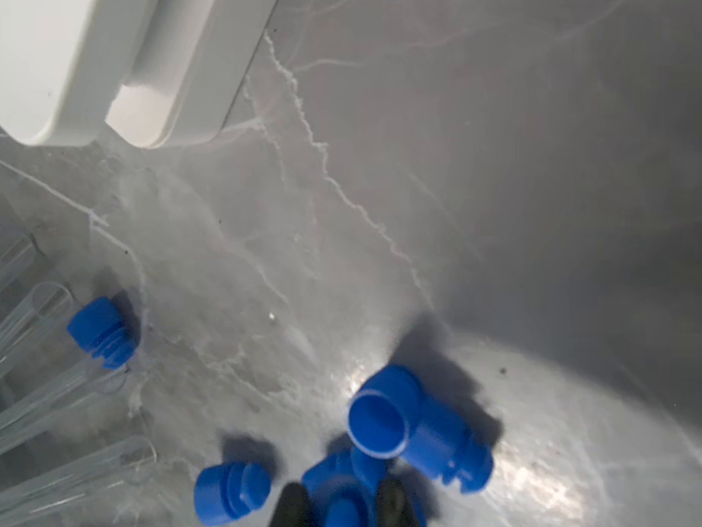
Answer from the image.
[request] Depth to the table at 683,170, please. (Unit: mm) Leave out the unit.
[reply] 103
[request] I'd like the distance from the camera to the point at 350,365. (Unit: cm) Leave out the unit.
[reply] 14
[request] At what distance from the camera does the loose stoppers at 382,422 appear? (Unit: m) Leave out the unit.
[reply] 0.12
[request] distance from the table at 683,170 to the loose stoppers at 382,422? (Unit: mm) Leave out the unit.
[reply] 80
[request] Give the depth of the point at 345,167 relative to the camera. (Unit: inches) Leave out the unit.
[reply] 5
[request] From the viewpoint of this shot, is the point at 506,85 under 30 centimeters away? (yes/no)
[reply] yes
